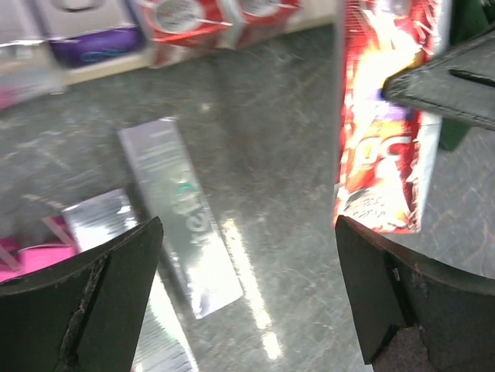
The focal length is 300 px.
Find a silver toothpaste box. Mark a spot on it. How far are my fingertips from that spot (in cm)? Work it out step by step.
Where the fingertips would meet: pixel (248, 225), depth ≈ 14.9 cm
Silver toothpaste box: pixel (174, 198), depth ≈ 25.4 cm
Ahead = object depth - fingertip depth = 25.4 - 14.9 = 10.5 cm
Right of the fingertips ≈ -6.3 cm
Down from the fingertips ≈ -1.0 cm
Total distance = √(ahead² + right² + down²) = √(10.5² + (-6.3)² + (-1.0)²) = 12.3 cm
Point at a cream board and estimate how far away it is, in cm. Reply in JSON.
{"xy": [317, 13], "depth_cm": 28.6}
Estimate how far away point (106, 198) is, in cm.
23.6
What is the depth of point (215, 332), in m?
0.291
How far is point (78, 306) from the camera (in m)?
0.078
